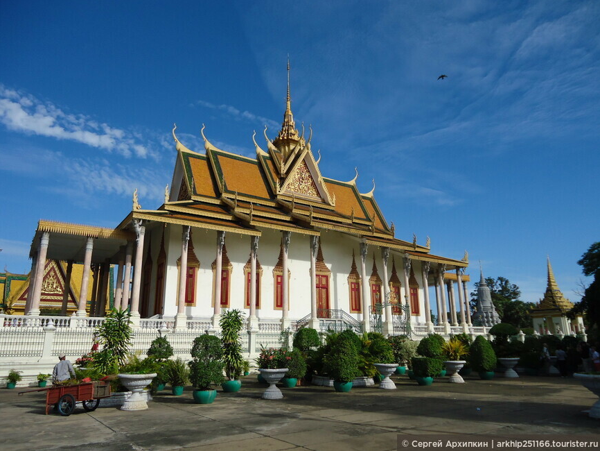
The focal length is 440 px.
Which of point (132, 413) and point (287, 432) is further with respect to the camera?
point (132, 413)

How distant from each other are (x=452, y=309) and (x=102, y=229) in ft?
73.4

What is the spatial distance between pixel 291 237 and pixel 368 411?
1575cm

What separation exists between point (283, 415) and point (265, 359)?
3350 mm

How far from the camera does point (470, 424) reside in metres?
6.39

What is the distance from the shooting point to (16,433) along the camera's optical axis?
6.06 meters

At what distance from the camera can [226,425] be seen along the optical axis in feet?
21.3

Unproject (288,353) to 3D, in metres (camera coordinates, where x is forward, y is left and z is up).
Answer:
(11.27, 0.30, -3.30)

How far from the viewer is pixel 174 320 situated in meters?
17.0

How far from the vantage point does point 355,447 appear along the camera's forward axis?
16.8 ft

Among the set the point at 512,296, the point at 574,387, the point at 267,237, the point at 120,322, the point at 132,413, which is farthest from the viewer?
the point at 512,296

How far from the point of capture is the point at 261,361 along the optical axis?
1062 centimetres

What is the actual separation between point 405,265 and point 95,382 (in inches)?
789

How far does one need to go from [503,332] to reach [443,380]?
4.56m

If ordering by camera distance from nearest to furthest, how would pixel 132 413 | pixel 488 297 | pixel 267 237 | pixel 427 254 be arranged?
pixel 132 413
pixel 267 237
pixel 427 254
pixel 488 297

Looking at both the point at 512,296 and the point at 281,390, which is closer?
the point at 281,390

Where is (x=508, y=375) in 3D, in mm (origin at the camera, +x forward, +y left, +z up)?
(14747, -7037, -5046)

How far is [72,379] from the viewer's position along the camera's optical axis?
807 centimetres

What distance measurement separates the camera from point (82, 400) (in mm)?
7573

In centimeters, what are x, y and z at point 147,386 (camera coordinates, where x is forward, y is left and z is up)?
(895, 312, -330)

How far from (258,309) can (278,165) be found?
9.27 meters

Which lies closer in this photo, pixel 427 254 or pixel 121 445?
pixel 121 445

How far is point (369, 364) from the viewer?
11792 millimetres
